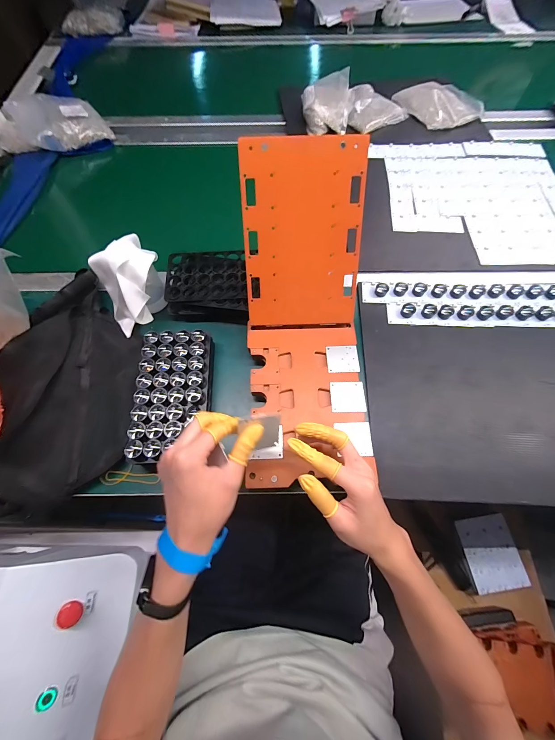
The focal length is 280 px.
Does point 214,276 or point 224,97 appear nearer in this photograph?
point 214,276

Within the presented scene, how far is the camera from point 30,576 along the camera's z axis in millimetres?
375

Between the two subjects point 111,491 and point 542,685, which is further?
point 542,685

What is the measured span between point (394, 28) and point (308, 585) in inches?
62.09

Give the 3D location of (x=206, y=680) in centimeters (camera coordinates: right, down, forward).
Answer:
(-9.9, 43.5, 39.3)

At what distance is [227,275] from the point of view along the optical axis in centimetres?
46.7

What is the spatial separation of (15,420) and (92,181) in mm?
669

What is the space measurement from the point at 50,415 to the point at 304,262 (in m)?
0.423

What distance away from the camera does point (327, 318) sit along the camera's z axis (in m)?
0.433

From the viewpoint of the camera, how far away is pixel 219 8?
89.4 centimetres

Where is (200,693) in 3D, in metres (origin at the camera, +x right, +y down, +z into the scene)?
(-0.105, 0.442, 0.383)

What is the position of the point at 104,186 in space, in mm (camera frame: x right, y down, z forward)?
(-461, -491, 749)

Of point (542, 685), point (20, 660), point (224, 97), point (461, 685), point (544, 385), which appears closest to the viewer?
point (461, 685)

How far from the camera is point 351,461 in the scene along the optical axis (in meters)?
0.305

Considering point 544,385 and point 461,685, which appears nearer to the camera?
point 461,685

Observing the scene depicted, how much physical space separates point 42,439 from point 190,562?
285mm

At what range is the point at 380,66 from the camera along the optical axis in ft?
3.242

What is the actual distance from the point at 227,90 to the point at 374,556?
4.657 feet

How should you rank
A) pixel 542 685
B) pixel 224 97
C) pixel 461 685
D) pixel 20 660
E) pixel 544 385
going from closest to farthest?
pixel 461 685 < pixel 20 660 < pixel 544 385 < pixel 542 685 < pixel 224 97

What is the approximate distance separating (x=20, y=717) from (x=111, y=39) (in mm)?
1602

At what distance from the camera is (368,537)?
0.285 metres

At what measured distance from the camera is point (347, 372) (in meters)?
0.417

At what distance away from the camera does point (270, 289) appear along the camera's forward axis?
1.359 ft
